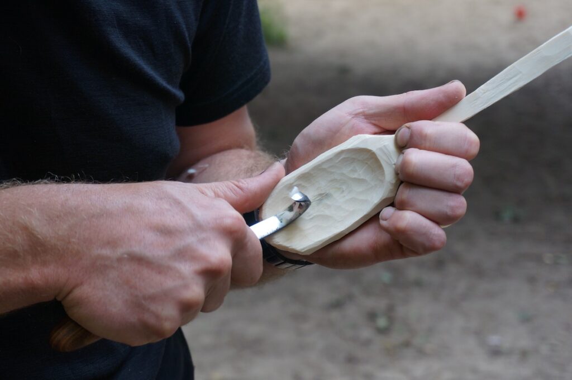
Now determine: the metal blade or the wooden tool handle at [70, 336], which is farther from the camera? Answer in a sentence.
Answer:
The metal blade lies farther out.
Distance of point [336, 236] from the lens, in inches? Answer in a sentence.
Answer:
I'd say 22.9 in.
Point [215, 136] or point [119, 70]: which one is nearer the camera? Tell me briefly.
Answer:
Looks like point [119, 70].
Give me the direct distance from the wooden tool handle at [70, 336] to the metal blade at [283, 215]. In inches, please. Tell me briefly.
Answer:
About 6.7 in, straight-line.
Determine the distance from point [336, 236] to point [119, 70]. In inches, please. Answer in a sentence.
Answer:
It comes to 7.2 in.
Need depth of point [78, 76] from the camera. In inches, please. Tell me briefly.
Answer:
About 21.7 in.
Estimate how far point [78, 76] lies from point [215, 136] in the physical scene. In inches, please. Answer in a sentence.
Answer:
It comes to 6.1 in.
